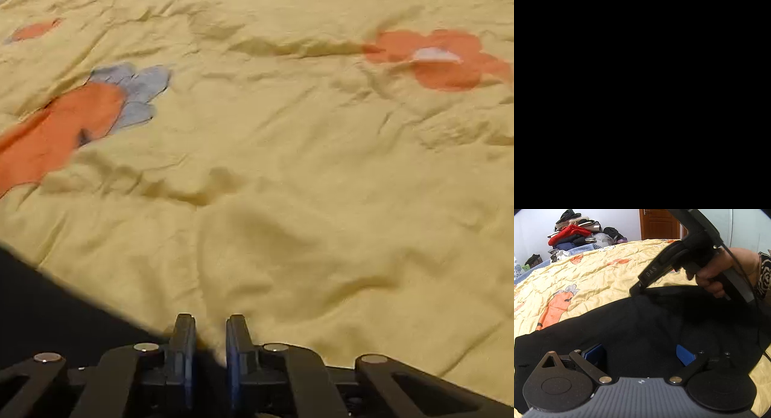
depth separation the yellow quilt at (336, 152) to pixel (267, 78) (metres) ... 0.055
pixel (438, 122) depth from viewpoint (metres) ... 0.205
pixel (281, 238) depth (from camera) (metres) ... 0.176
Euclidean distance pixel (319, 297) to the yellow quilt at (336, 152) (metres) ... 0.076
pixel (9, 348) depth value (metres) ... 0.145
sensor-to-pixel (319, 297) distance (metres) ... 0.155
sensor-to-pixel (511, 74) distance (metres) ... 0.224
